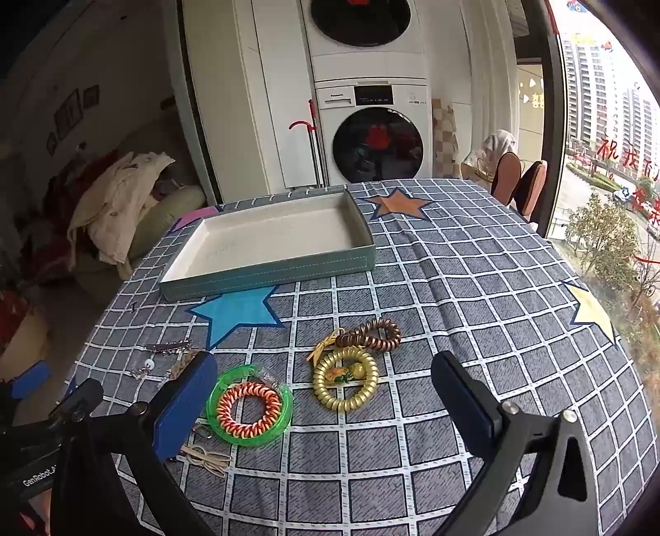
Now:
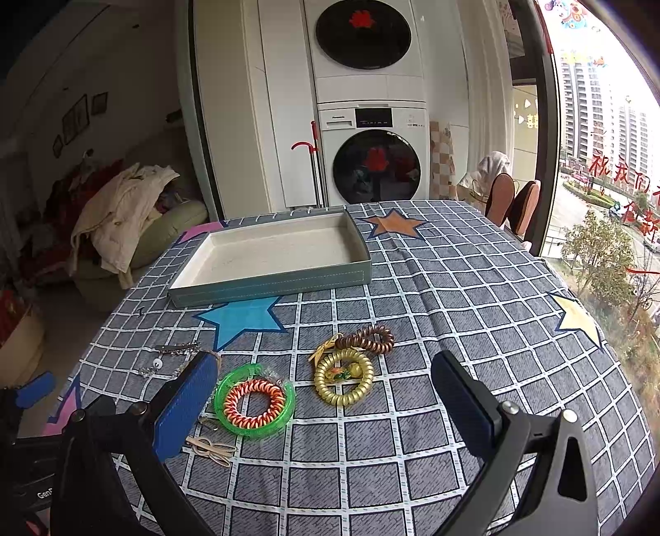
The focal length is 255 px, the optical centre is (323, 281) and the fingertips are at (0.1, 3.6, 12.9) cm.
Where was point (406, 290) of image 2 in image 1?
[412, 278]
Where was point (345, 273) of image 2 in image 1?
[346, 259]
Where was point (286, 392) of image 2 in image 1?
[283, 397]
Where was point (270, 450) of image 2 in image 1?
[266, 460]
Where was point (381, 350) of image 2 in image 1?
[387, 348]
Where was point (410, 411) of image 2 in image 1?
[418, 417]
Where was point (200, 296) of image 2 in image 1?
[192, 288]
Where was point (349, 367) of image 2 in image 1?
[351, 368]
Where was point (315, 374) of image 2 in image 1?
[314, 376]
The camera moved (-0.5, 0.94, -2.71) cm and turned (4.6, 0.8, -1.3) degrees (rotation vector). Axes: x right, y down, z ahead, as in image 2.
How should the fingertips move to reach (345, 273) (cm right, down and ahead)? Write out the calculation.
In image 1: (346, 259)
Lens distortion: small
Without the rotation = (346, 259) rotated by (-4.6, -0.8, 1.3) degrees = (343, 280)
Parallax in y = 280 − 273 = 7 px, too small to triangulate
Depth ≈ 32.2 cm
Right of the camera = (x − centre x) × depth ÷ focal length = (345 − 323) × 32.2 ÷ 255 = 2.8 cm
Down from the camera = (y − centre y) × depth ÷ focal length = (273 − 281) × 32.2 ÷ 255 = -1.0 cm
Offset = (right, down, depth) − fingertips = (2.8, -1.0, 32.2) − (0.1, 3.6, 12.9) = (2.7, -4.6, 19.3) cm
Between the fingers? no
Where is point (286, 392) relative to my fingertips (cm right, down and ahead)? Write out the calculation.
In image 1: (283, 397)
Lens distortion: small
Without the rotation = (283, 397) rotated by (-4.6, -0.8, 1.3) degrees = (275, 422)
Parallax in y = 422 − 392 = 30 px
Pixels from centre = 422 − 281 = 141 px
Depth = (focal length × move down − pixels from centre × move ahead) ÷ parallax = (255 × 0.94 − 141 × (-2.71)) ÷ 30 = (239.7 − (-382.11)) ÷ 30 = 621.81 ÷ 30 = 20.7 cm
Right of the camera ≈ -3.2 cm
Down from the camera ≈ 9.8 cm
Offset = (right, down, depth) − fingertips = (-3.2, 9.8, 20.7) − (0.1, 3.6, 12.9) = (-3.3, 6.2, 7.8) cm
Between the fingers? no
